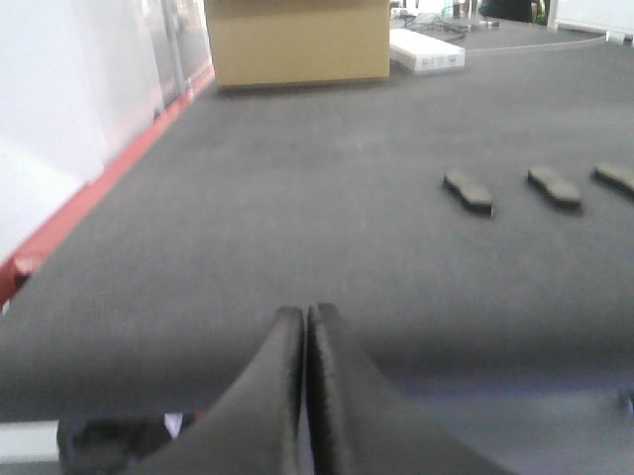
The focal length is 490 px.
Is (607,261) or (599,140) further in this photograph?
(599,140)

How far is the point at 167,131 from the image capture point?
3.147ft

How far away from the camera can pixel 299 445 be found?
0.249 feet

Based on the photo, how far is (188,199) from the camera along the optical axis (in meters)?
0.65

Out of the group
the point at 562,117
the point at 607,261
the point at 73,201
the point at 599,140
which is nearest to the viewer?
the point at 607,261

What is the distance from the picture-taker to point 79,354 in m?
0.40

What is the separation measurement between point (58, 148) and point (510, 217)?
1.973 ft

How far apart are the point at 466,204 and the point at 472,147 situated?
216mm

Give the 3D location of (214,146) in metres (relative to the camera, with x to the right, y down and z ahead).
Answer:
(-0.158, -0.122, 0.851)

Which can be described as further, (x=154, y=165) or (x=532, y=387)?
(x=154, y=165)

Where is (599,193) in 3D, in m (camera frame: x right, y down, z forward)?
(0.348, -0.028, 0.582)

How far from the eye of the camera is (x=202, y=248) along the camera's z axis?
53.0cm

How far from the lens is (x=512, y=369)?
394 mm

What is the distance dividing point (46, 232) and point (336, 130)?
50.3cm

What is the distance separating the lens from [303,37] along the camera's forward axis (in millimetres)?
1242

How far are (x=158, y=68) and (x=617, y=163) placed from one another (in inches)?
38.51

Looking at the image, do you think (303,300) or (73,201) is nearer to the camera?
(303,300)

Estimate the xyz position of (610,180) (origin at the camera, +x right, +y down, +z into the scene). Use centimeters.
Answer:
(36.7, -4.4, 59.2)

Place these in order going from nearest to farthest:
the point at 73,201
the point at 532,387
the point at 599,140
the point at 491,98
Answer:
the point at 532,387
the point at 73,201
the point at 599,140
the point at 491,98

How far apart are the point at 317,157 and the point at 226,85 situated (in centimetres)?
64.3

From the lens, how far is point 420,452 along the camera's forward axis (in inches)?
2.54

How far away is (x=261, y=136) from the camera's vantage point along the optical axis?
0.89m

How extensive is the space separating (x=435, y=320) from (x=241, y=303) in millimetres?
170
